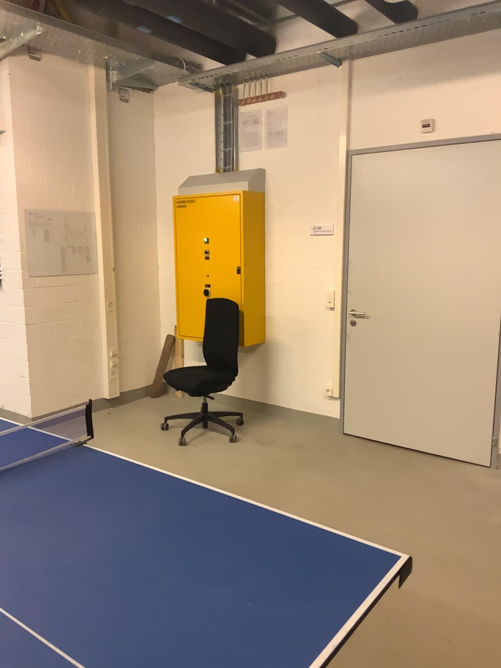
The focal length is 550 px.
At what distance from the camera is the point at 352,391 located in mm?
4438

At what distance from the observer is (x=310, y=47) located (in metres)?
4.26

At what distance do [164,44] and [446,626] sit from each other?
4.05 meters

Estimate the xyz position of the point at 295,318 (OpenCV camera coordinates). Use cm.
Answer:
(39, -7, 471)

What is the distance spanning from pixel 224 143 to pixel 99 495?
150 inches

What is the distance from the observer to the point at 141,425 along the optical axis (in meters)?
4.69

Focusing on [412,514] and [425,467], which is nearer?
[412,514]

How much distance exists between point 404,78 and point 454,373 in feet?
6.93

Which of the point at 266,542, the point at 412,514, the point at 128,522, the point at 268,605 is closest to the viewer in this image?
the point at 268,605

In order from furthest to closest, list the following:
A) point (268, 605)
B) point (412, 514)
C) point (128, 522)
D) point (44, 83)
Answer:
point (44, 83) → point (412, 514) → point (128, 522) → point (268, 605)

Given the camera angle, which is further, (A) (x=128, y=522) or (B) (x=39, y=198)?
(B) (x=39, y=198)

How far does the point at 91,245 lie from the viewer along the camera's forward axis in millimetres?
4922

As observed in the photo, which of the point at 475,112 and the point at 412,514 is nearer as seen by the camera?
the point at 412,514

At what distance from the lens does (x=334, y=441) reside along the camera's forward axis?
435 cm

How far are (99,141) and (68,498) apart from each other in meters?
3.91

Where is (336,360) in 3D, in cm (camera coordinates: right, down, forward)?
(71, 27, 449)

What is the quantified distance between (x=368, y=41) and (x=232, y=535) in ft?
11.5

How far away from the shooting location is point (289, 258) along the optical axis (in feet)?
15.3

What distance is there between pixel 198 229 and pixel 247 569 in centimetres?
379

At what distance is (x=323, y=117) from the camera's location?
4301 mm

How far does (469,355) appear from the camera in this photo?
12.6 feet

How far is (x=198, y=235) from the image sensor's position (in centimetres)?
486

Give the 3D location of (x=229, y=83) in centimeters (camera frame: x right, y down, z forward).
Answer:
(-17, -209, 477)
